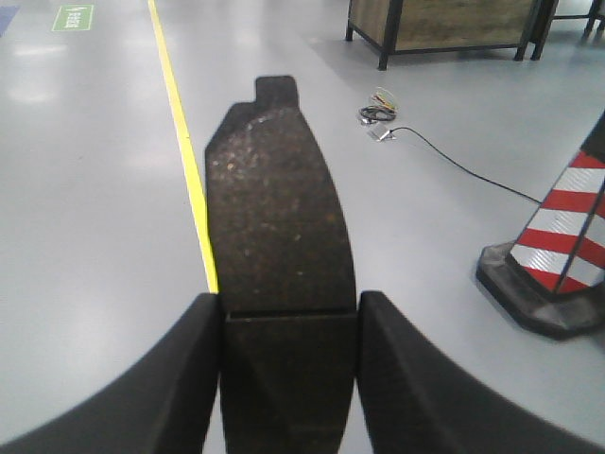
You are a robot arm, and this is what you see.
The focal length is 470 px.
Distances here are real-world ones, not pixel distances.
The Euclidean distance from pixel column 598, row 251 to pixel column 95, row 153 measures 1.94 m.
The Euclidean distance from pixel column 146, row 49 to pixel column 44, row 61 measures 0.64 m.
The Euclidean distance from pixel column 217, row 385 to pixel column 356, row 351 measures 0.04 m.
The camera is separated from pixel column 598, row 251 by 1.32 m.
